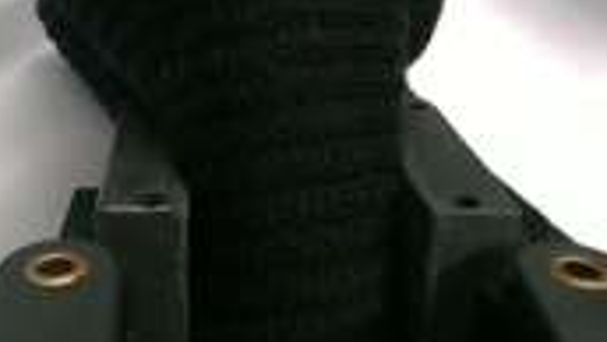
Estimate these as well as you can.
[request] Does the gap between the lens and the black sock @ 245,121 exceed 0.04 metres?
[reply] yes
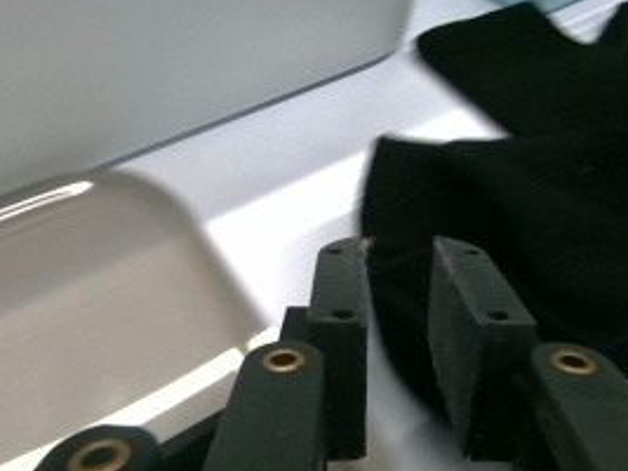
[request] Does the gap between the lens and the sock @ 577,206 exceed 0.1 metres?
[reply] yes
